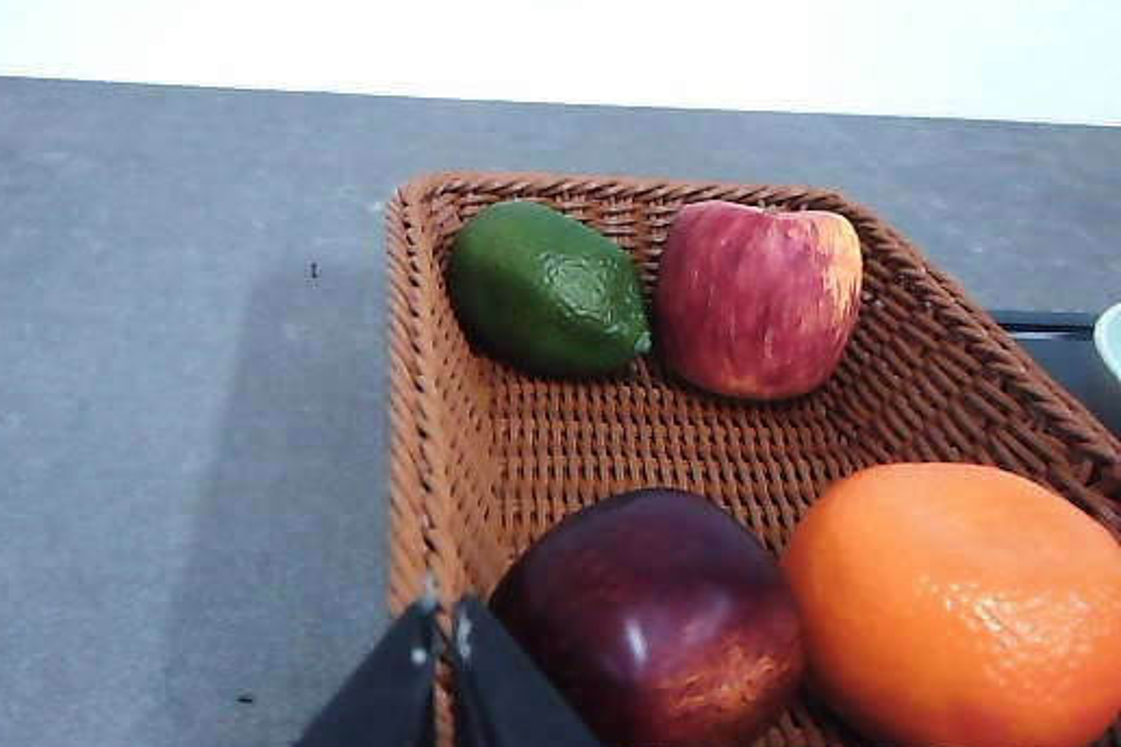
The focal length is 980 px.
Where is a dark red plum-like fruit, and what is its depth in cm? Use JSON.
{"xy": [659, 617], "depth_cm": 19.7}
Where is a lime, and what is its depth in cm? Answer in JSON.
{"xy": [546, 285], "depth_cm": 34.8}
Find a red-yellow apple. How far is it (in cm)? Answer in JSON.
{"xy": [757, 298], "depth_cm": 33.0}
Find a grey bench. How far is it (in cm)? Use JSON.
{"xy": [35, 459], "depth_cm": 33.3}
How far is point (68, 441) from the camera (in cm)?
34.2
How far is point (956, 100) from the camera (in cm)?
73.5
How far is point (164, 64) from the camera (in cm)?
68.0
